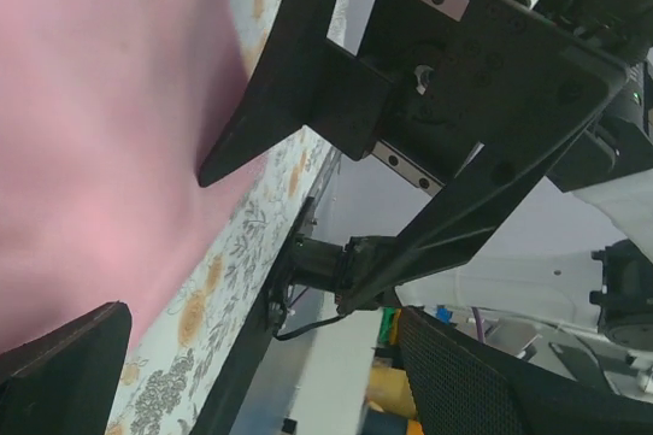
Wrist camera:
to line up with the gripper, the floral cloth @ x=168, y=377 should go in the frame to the right.
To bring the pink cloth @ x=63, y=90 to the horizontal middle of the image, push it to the right.
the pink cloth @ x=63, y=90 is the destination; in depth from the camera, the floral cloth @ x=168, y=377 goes closer
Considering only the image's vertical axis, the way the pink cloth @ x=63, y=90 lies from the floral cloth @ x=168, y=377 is up.
